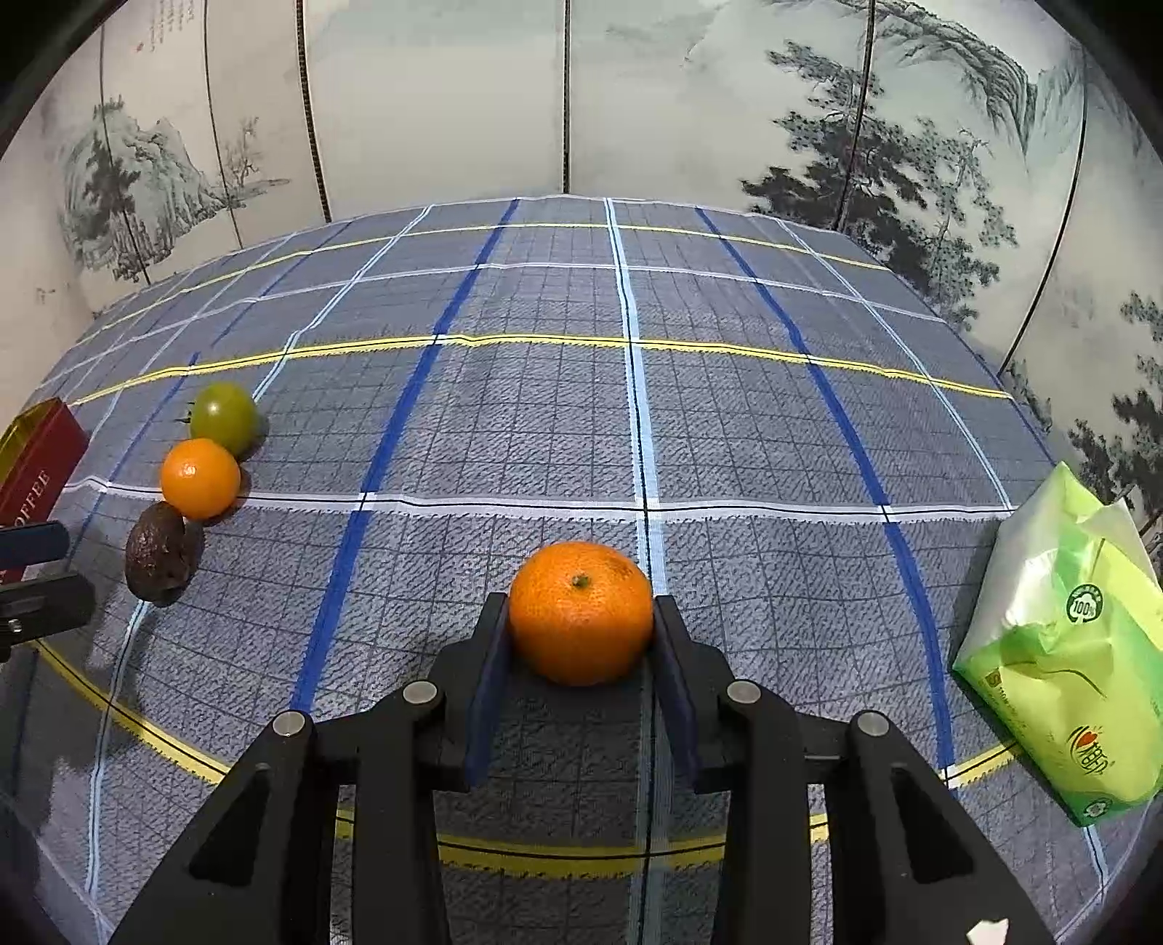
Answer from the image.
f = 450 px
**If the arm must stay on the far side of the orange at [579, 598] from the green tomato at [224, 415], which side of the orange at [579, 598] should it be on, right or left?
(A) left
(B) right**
B

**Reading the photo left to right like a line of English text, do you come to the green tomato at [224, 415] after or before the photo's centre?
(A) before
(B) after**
A

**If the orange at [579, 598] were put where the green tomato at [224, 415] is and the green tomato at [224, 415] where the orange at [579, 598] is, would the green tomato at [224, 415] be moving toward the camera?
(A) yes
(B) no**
A

